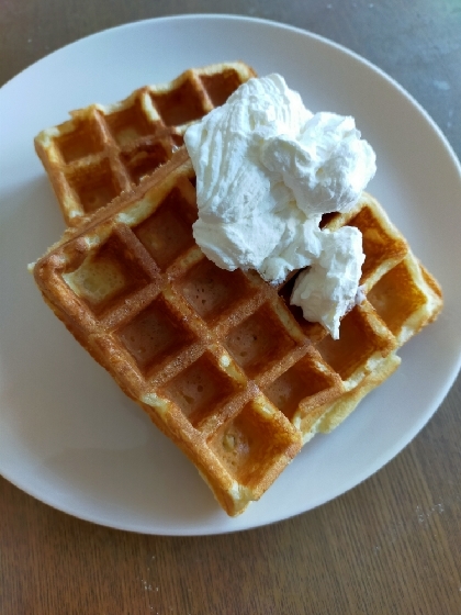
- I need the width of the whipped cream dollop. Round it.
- ~7 centimetres
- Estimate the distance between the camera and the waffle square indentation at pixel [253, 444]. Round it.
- ~30 centimetres
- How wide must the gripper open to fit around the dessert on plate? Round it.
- ~13 centimetres
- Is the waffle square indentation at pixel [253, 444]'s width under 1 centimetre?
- Nope
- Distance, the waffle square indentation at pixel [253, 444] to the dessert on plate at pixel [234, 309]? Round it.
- ~5 centimetres
